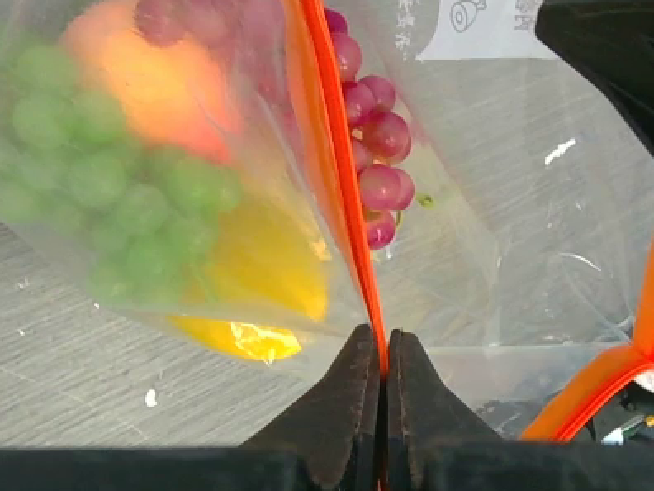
**Question:** Is the gap between the camera and point (644, 133) smaller than 40cm? True or false?
**Answer:** true

**Question:** Range to point (407, 318)? (Unit: centimetres)
**Answer:** about 40.1cm

**Question:** How far is point (644, 133) away from point (514, 273)? (Unit: centimetres)
**Answer:** about 26.8cm

